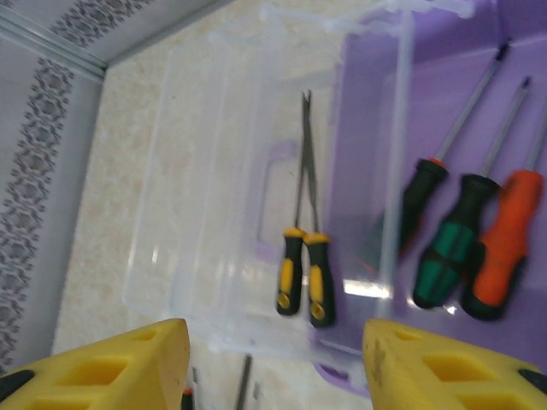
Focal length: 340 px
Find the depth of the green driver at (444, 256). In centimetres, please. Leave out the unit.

22.7

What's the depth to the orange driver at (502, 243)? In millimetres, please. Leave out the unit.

209

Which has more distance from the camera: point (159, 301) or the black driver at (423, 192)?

point (159, 301)

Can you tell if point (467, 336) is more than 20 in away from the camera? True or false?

false

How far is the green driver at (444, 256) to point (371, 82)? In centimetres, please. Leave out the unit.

13.0

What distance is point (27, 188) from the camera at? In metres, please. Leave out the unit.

0.662

